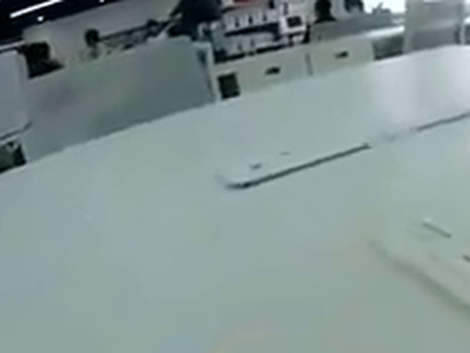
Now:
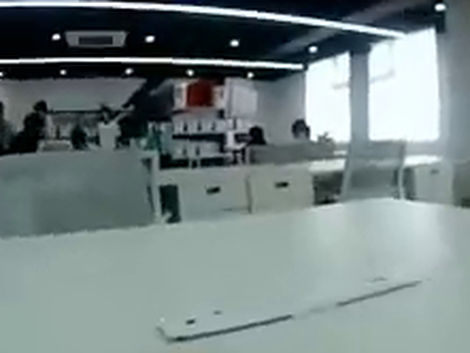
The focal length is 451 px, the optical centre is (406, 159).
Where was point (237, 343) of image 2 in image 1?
[310, 178]
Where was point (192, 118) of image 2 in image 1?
[242, 12]
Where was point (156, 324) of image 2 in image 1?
[217, 174]
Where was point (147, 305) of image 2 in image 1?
[209, 163]
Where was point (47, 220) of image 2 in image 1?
[104, 124]
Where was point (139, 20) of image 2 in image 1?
out of view
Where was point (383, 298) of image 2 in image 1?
[464, 120]
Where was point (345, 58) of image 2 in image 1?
out of view
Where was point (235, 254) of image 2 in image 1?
[300, 107]
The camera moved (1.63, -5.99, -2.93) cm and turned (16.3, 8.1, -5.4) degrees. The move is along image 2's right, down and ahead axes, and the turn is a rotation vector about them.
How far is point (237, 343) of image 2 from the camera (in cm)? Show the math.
Same point in image 1: (310, 178)
Lens distortion: too large to triangulate
Depth by eye: about 35.1 cm
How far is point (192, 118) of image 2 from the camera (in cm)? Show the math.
Same point in image 1: (242, 12)
Lens distortion: too large to triangulate
Depth by eye: about 563.1 cm
